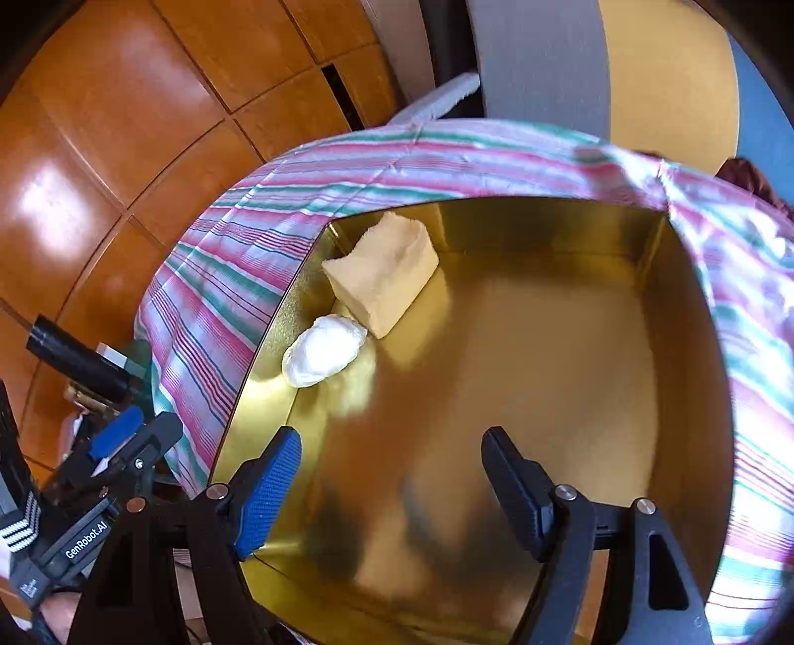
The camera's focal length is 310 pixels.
Question: What width must the gripper clear to close on the white plastic-wrapped ball seen at x=323, y=350? Tell me briefly.
Answer: Approximately 3.7 cm.

Question: How long would the white plastic-wrapped ball seen at x=323, y=350 be if I held it up to a ruler? Tell me briefly.
Answer: About 6.4 cm, I think.

Question: the depth at the white plastic-wrapped ball seen at x=323, y=350? Tell me briefly.
Answer: Maybe 19.7 cm.

Question: What's the depth of the gold tray seen at x=496, y=219 in this frame? Tell me briefly.
Answer: Close to 20.3 cm.

Question: Find the distance between the yellow sponge block seen at x=382, y=271 and the white plastic-wrapped ball seen at x=323, y=350. Tell me briefly.
Answer: Estimated: 6.6 cm.

